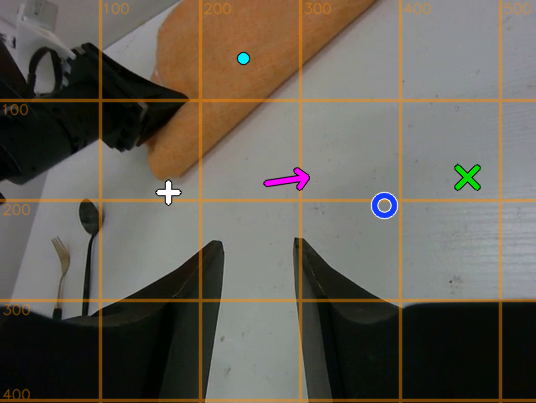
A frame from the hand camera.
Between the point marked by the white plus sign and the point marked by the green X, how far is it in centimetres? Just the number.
31.8

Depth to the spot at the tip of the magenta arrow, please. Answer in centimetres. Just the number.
29.6

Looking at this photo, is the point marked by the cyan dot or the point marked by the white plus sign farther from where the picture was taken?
point marked by the white plus sign

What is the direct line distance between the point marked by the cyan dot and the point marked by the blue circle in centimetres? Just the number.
22.1

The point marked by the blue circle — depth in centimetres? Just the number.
24.8

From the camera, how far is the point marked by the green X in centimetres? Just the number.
22.1

